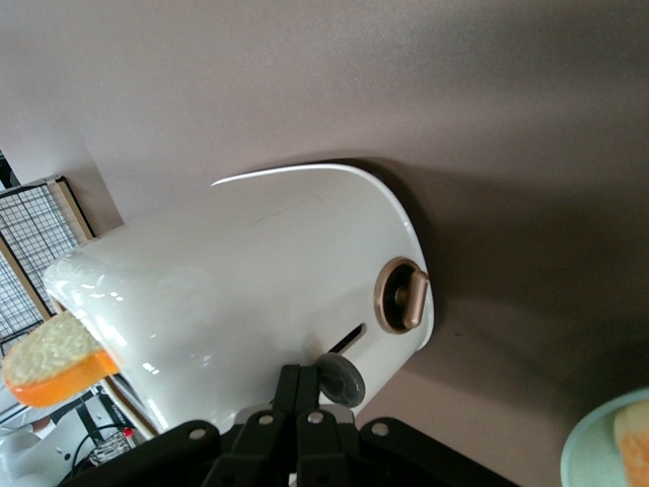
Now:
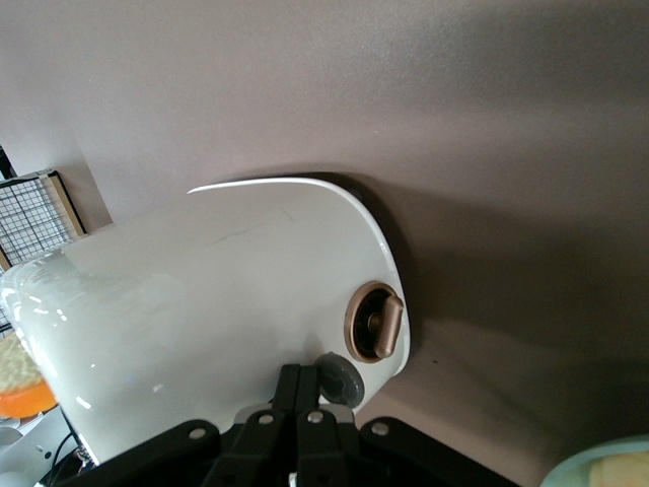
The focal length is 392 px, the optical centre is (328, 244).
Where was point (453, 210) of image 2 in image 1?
[475, 186]
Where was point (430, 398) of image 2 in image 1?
[454, 370]
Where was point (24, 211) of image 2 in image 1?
[32, 218]
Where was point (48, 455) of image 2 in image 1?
[67, 456]
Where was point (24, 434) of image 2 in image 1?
[42, 438]
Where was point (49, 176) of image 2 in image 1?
[56, 181]
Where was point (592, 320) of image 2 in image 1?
[611, 280]
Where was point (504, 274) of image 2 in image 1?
[525, 243]
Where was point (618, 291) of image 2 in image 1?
[635, 251]
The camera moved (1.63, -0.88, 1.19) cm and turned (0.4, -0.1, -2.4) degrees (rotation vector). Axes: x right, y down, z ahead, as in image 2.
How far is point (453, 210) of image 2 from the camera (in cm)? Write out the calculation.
In image 1: (475, 186)
Lens distortion: small
With the camera's turn undone = (475, 186) rotated by (-0.4, 0.1, 2.4) degrees = (478, 195)
Shift in x = 478 - 453 = 25 px
Pixels from centre = 478 - 328 = 150 px
Depth = (focal length * move right - pixels from centre * move ahead) / shift = (392 * 1.63 - 150 * 1.19) / 25 = (638.96 - 178.5) / 25 = 460.46 / 25 = 18.4 cm
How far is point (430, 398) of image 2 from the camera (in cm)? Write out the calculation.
In image 1: (454, 370)
Lens distortion: small
With the camera's turn undone = (454, 370) rotated by (-0.4, 0.1, 2.4) degrees = (450, 378)
Shift in x = 450 - 430 = 20 px
Pixels from centre = 450 - 328 = 122 px
Depth = (focal length * move right - pixels from centre * move ahead) / shift = (392 * 1.63 - 122 * 1.19) / 20 = (638.96 - 145.18) / 20 = 493.78 / 20 = 24.7 cm
